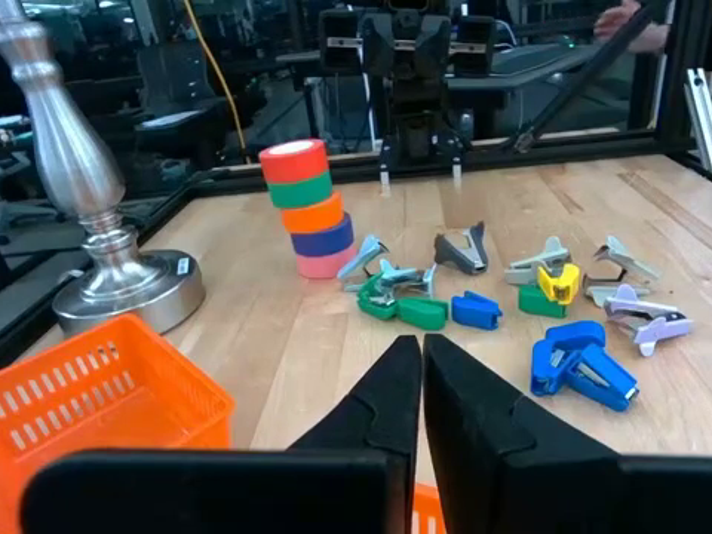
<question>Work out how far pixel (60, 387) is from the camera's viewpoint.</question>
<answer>around 312 millimeters</answer>
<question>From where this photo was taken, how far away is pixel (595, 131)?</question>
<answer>around 720 millimeters</answer>
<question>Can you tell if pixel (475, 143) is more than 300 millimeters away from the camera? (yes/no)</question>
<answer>yes</answer>
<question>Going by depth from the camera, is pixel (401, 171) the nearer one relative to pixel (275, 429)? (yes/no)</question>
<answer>no</answer>
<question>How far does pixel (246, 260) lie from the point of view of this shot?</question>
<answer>around 527 millimeters</answer>
